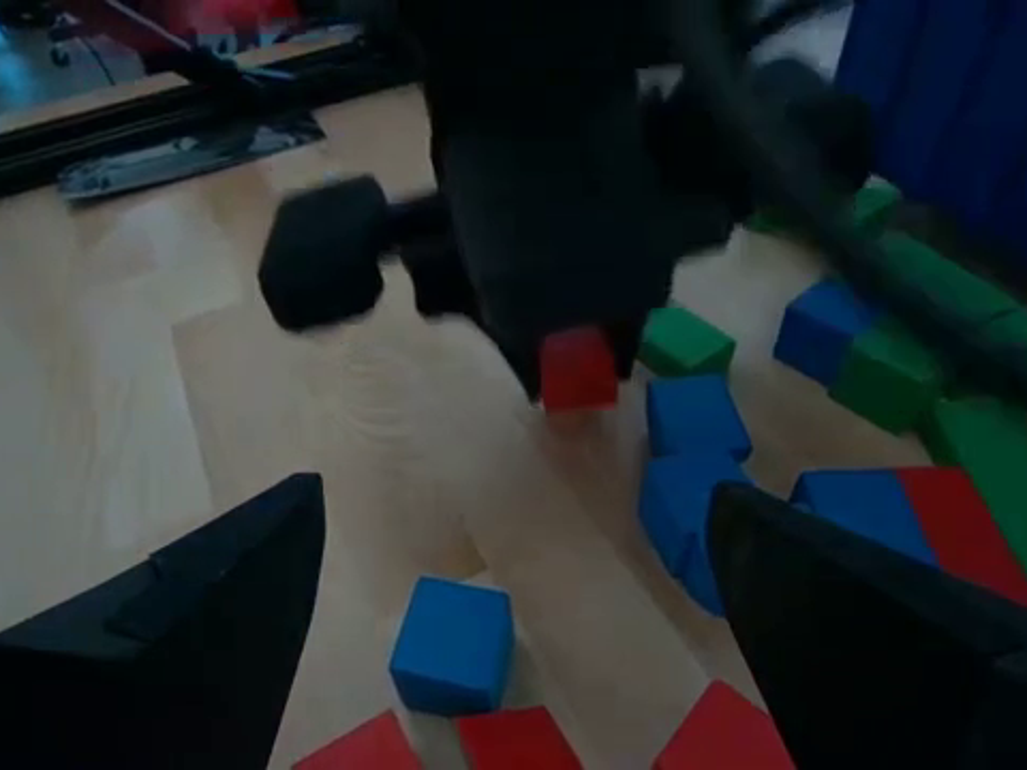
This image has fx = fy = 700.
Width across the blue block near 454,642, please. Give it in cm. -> 3.3 centimetres.
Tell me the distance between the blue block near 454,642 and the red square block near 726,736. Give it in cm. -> 7.4 centimetres.
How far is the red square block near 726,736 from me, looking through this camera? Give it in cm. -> 17.3 centimetres.
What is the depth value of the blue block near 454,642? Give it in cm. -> 19.9 centimetres.
